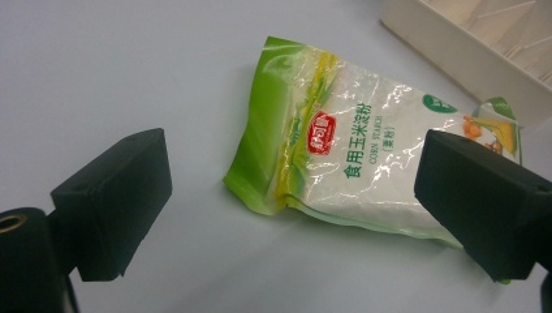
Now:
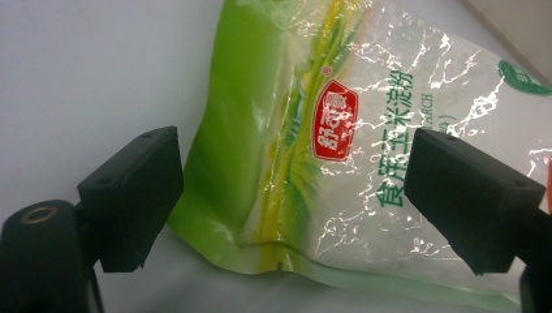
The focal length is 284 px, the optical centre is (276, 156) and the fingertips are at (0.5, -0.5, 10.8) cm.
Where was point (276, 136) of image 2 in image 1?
[286, 140]
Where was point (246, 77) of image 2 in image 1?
[268, 110]
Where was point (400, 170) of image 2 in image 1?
[360, 158]
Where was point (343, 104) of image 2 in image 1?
[326, 124]
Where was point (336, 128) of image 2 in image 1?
[322, 137]
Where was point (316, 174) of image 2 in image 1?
[308, 161]
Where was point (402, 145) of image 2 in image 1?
[361, 145]
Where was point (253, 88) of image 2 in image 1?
[272, 115]
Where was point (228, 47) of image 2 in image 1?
[258, 95]
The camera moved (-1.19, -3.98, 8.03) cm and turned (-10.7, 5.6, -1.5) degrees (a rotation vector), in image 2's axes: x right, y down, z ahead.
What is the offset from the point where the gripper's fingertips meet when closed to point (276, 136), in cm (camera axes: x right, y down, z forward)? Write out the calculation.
Match in image 1: (286, 140)
Lens distortion: small
Without the rotation = (286, 140) rotated by (10.7, -5.6, 1.5) degrees = (259, 85)
Shift in y = 85 - 136 = -51 px
Pixels from centre = 85 - 156 = -71 px
Depth = (focal length * move down - pixels from centre * move ahead) / shift = (284 * (-3.98) - (-71) * 8.03) / (-51) = (-1130.32 - (-570.13)) / (-51) = -560.19 / (-51) = 11.0 cm
Right of the camera = (x - centre x) * depth / focal length = (276 - 276) * 11.0 / 284 = 0.0 cm
Down from the camera = (y - centre y) * depth / focal length = (136 - 156) * 11.0 / 284 = -0.8 cm
From the fingertips = (right, down, depth) - fingertips = (0.0, -0.8, 11.0) - (0.5, -0.5, 10.8) = (-0.5, -0.3, 0.2) cm
Between the fingers? yes
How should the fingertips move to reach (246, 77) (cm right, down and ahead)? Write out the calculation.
Match in image 1: (268, 110)
Lens distortion: small
Without the rotation = (268, 110) rotated by (10.7, -5.6, 1.5) degrees = (241, 52)
Shift in y = 52 - 77 = -25 px
Pixels from centre = 52 - 156 = -104 px
Depth = (focal length * move down - pixels from centre * move ahead) / shift = (284 * (-3.98) - (-104) * 8.03) / (-25) = (-1130.32 - (-835.12)) / (-25) = -295.2 / (-25) = 11.8 cm
Right of the camera = (x - centre x) * depth / focal length = (246 - 276) * 11.8 / 284 = -1.2 cm
Down from the camera = (y - centre y) * depth / focal length = (77 - 156) * 11.8 / 284 = -3.3 cm
From the fingertips = (right, down, depth) - fingertips = (-1.2, -3.3, 11.8) - (0.5, -0.5, 10.8) = (-1.7, -2.8, 1.0) cm
Between the fingers? no
